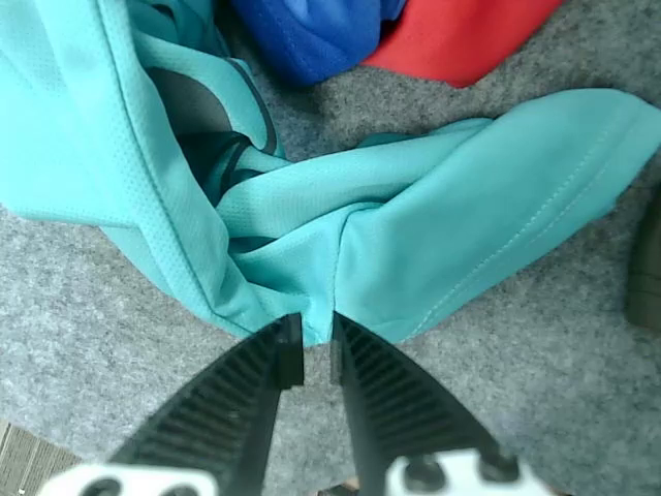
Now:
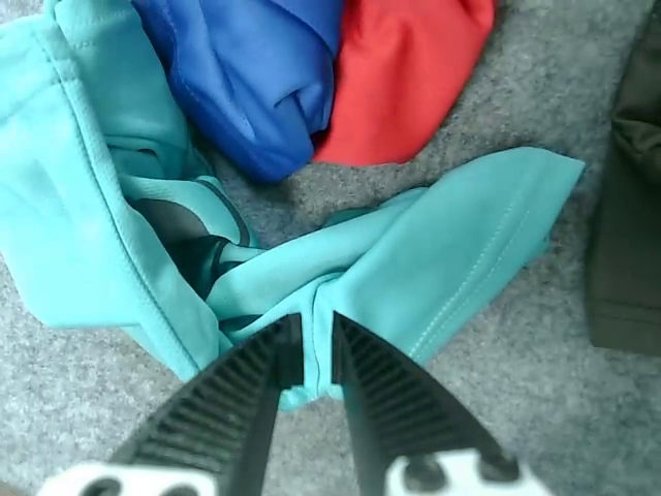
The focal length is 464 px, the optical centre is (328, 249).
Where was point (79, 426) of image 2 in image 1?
[35, 337]
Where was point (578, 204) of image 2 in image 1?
[646, 167]
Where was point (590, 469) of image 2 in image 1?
[592, 448]
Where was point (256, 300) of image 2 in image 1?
[273, 220]
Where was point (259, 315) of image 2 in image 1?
[274, 239]
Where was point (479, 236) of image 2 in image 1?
[550, 182]
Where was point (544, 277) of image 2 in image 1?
[591, 243]
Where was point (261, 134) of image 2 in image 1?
[318, 8]
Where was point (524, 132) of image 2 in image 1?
[606, 74]
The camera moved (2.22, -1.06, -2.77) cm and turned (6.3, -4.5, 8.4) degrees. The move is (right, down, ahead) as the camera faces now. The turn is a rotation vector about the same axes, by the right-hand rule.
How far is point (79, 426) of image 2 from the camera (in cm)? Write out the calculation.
Same point in image 1: (35, 337)
Lens distortion: small
With the camera's turn undone = (35, 337) rotated by (-6.3, 4.5, -8.4) degrees = (95, 425)
Disparity in x = 95 - 79 = 16 px
Pixels from centre = 95 - 328 = -233 px
Depth = (focal length * move right - pixels from centre * move ahead) / disparity = (464 * 2.22 - (-233) * (-2.77)) / 16 = (1030.08 - 645.41) / 16 = 384.67 / 16 = 24.0 cm
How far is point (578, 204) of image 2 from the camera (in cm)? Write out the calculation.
Same point in image 1: (646, 167)
Lens distortion: small
With the camera's turn undone = (646, 167) rotated by (-6.3, 4.5, -8.4) degrees = (683, 166)
Disparity in x = 683 - 578 = 105 px
Pixels from centre = 683 - 328 = 355 px
Depth = (focal length * move right - pixels from centre * move ahead) / disparity = (464 * 2.22 - 355 * (-2.77)) / 105 = (1030.08 - (-983.35)) / 105 = 2013.43 / 105 = 19.2 cm
